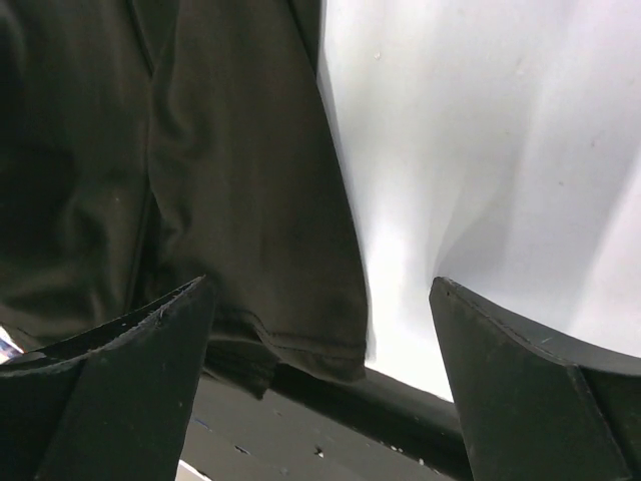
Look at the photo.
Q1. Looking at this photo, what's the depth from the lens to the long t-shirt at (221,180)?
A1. 18.2 cm

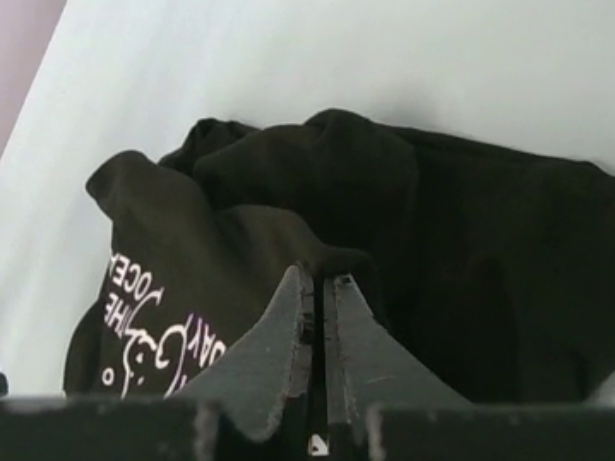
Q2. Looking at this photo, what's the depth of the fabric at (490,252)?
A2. 21.2 cm

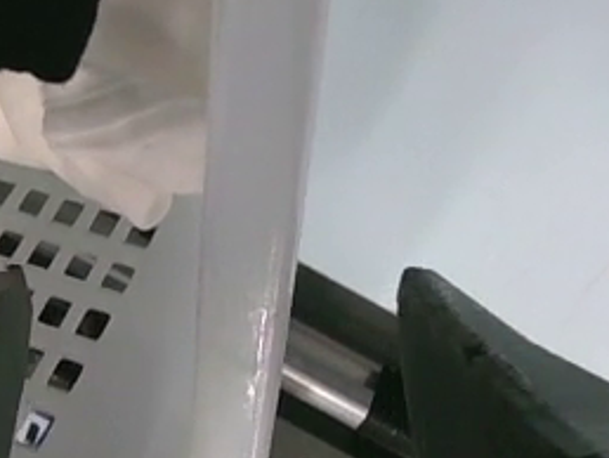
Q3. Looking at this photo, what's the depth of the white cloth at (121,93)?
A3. 18.7 cm

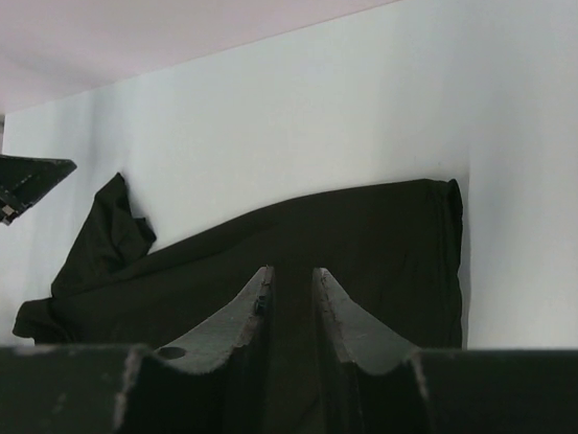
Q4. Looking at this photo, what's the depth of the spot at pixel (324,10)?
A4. 38.1 cm

